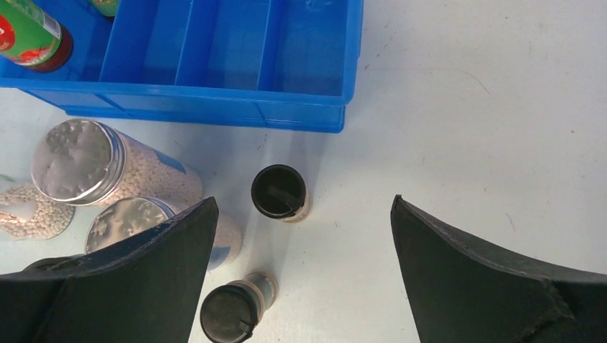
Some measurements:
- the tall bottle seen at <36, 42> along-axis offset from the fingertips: 17 cm
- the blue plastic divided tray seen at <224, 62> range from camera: 37 cm
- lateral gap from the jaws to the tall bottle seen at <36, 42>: Left 23 cm
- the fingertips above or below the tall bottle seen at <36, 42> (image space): Below
